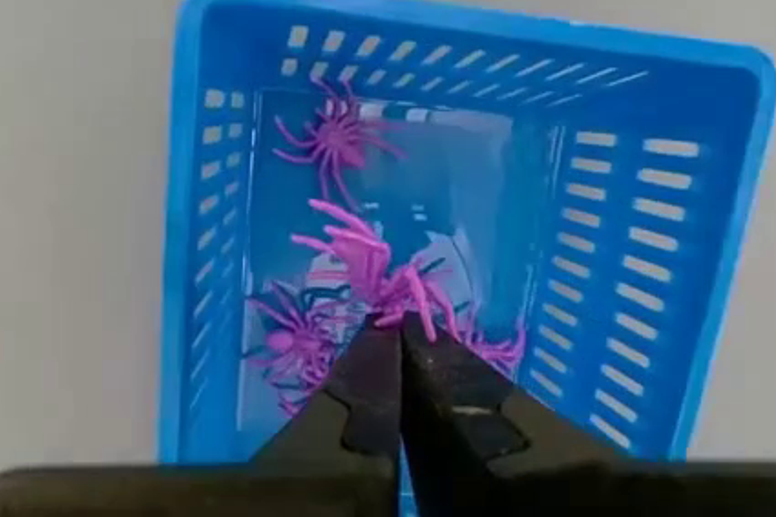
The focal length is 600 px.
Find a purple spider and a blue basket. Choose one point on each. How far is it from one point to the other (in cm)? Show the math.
Purple spider: pixel (338, 139), depth ≈ 16.0 cm
Blue basket: pixel (577, 130), depth ≈ 16.1 cm
Offset in the image plane ≈ 6.5 cm
Depth offset = 16.1 − 16.0 = 0.1 cm
Distance = √(offset in the image plane² + depth offset²) = √(6.5² + 0.1²) = 6.5 cm
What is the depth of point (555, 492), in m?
0.046
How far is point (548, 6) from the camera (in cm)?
16.3
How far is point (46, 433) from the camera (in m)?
0.172
